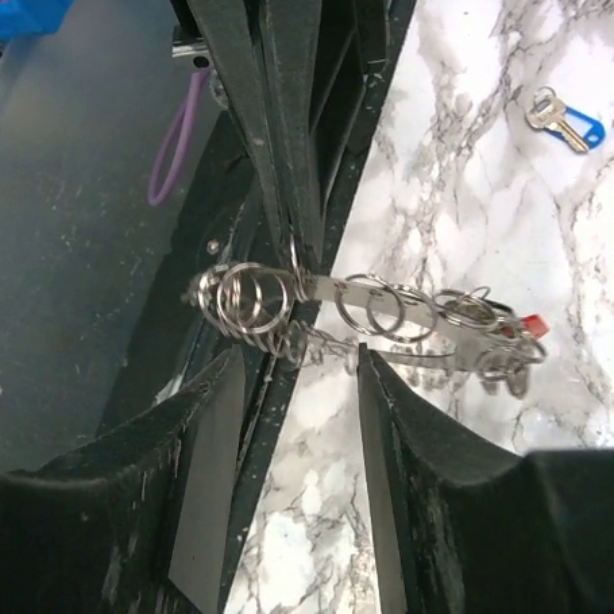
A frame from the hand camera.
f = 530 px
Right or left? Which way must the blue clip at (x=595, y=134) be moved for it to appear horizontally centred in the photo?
Left

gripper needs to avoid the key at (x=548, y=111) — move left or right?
Left

